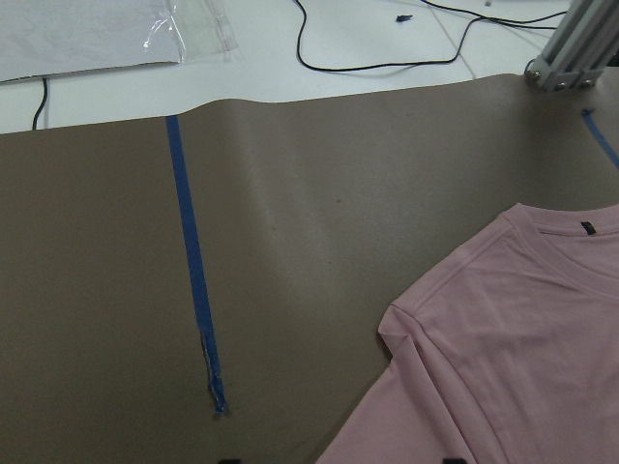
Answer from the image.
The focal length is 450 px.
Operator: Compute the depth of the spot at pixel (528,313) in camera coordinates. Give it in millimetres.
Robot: 332 mm
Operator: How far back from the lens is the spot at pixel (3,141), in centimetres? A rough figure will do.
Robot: 36 cm
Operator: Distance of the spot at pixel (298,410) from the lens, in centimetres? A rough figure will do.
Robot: 28 cm
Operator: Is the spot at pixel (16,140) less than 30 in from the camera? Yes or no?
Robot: yes
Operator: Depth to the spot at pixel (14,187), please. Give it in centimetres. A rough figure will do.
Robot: 34 cm
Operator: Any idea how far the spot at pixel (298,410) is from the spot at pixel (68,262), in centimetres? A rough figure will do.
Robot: 19 cm
